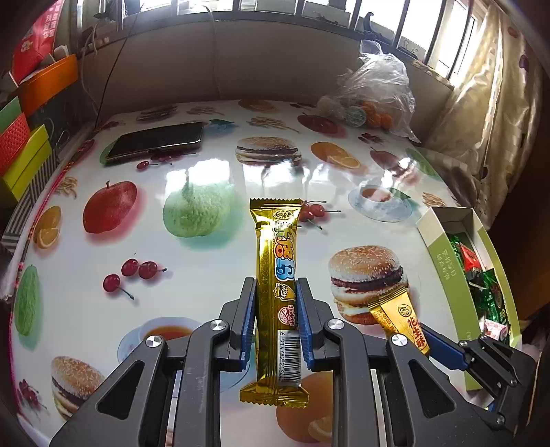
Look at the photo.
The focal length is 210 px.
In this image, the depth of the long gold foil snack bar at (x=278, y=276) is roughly 111 millimetres.
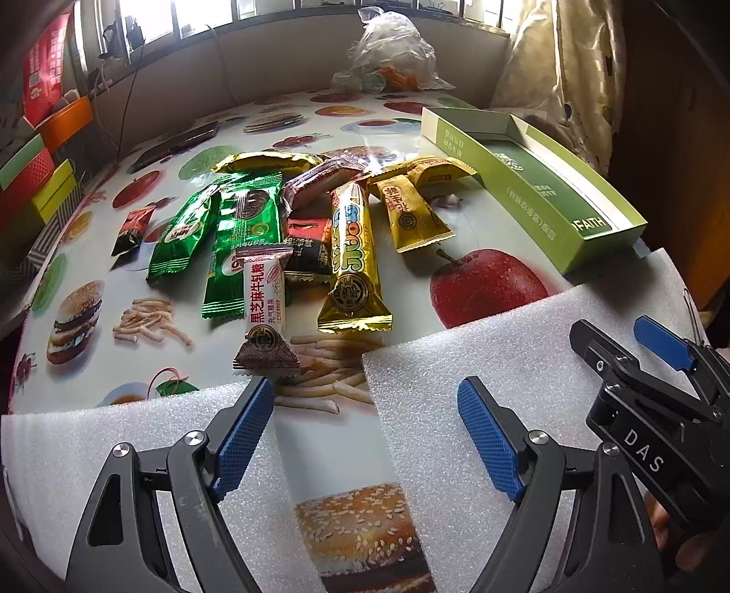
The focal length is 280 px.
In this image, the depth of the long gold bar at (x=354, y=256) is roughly 142 millimetres.
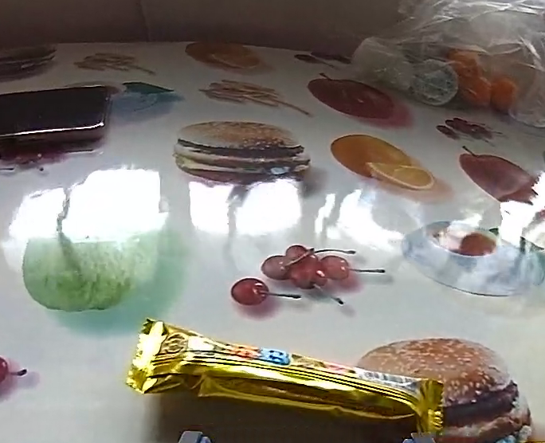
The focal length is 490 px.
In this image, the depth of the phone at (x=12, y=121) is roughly 323 millimetres.
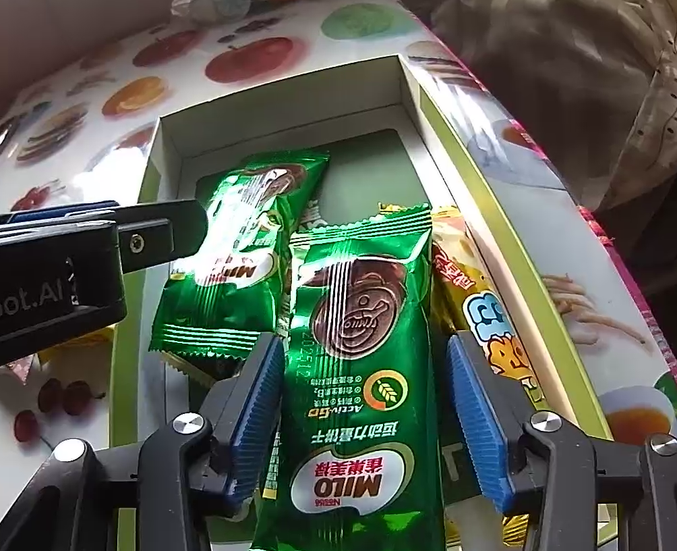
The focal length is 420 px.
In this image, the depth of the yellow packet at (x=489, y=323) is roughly 126 millimetres.
